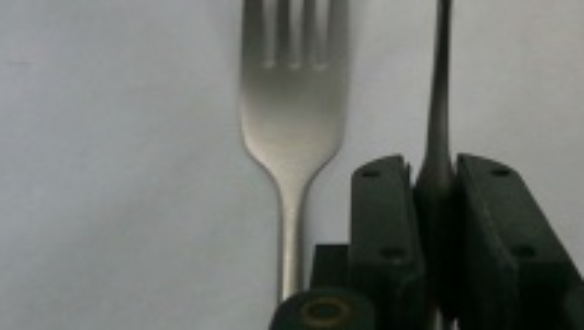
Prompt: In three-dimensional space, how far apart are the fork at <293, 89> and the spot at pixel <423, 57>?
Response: The distance is about 3.2 centimeters.

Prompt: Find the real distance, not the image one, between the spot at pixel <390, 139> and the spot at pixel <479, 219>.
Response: The distance is about 6.6 centimeters.

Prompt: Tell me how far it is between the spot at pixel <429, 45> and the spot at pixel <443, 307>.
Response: I'd say 7.6 centimeters.

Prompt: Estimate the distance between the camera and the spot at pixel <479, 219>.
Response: The spot at pixel <479, 219> sits about 8.3 centimeters away.

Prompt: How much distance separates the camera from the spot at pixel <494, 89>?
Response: 14.8 centimeters, roughly.

